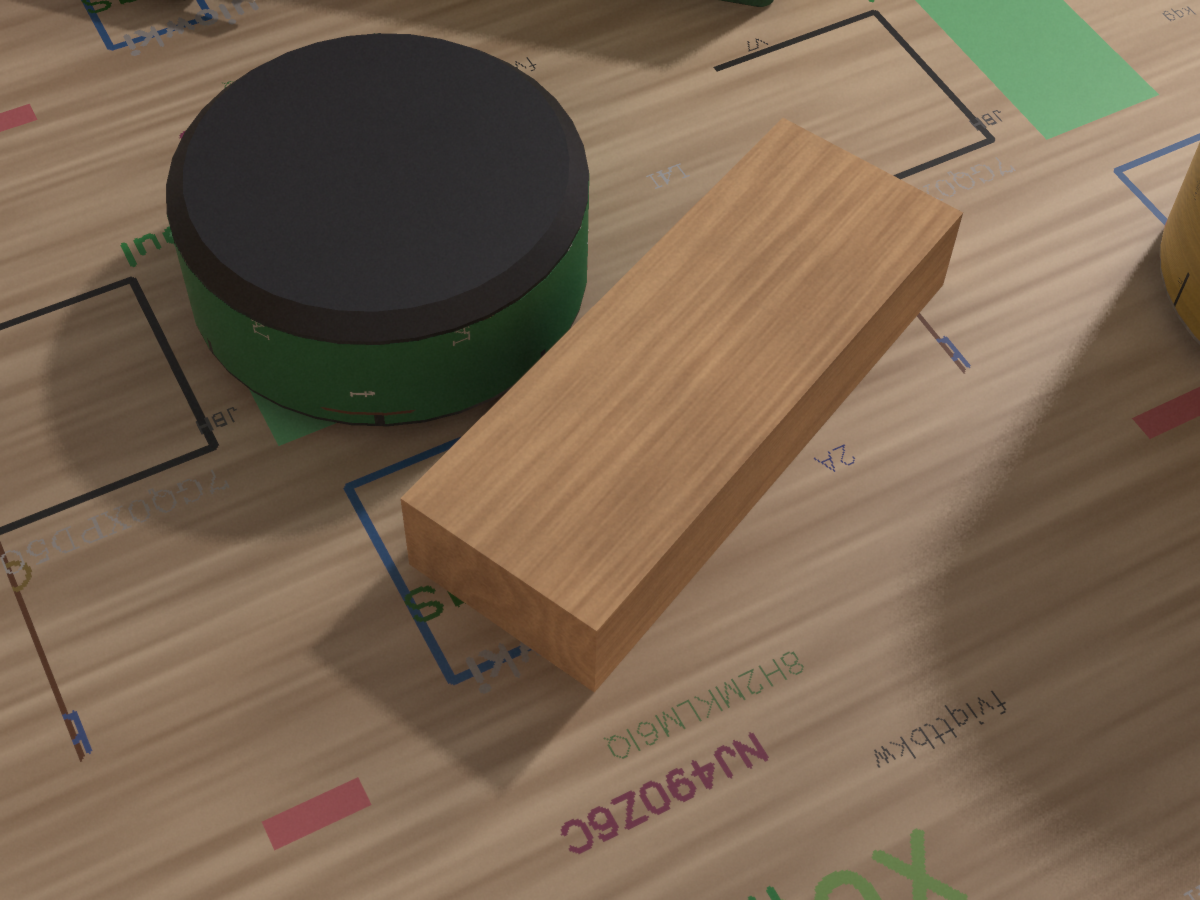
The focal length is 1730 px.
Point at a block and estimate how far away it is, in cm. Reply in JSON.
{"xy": [678, 400], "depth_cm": 32.9}
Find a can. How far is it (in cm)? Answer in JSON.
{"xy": [381, 227], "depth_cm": 33.7}
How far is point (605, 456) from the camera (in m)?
0.321
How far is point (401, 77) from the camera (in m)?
0.361
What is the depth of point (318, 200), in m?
0.341
